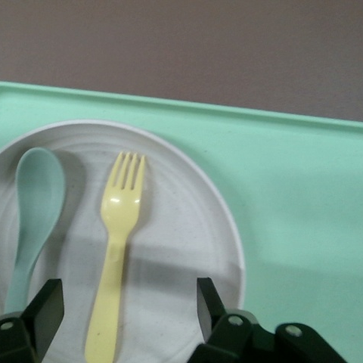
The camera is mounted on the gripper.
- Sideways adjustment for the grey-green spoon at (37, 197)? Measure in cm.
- It's 6.2 cm left.
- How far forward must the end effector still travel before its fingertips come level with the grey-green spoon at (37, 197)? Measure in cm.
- 3.3 cm ahead.
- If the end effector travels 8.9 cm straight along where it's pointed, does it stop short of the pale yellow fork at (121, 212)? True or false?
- false
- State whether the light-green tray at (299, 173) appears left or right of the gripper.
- Looks like right.
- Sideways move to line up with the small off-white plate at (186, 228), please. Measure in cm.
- For the small off-white plate at (186, 228): 3.7 cm right.
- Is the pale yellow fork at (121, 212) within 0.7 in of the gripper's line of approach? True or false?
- false
